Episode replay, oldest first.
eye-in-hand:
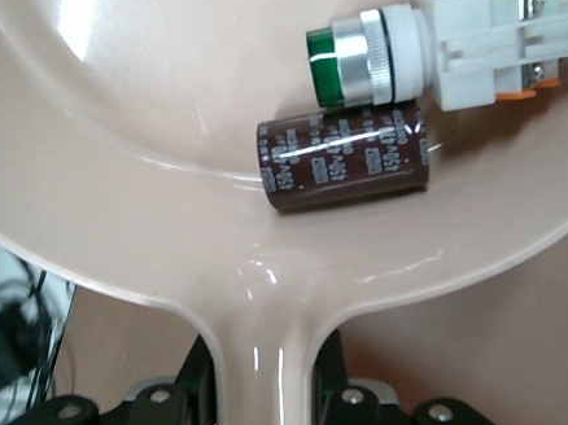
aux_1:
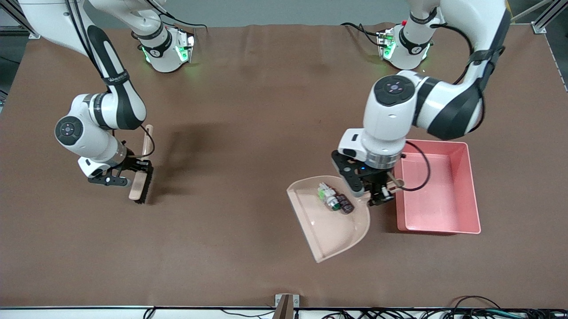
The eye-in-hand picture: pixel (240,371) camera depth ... 0.136 m
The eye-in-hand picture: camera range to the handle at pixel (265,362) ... 0.136 m
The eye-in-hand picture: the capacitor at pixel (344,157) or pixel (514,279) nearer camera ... The capacitor at pixel (344,157)
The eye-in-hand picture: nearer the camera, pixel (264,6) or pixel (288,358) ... Pixel (288,358)
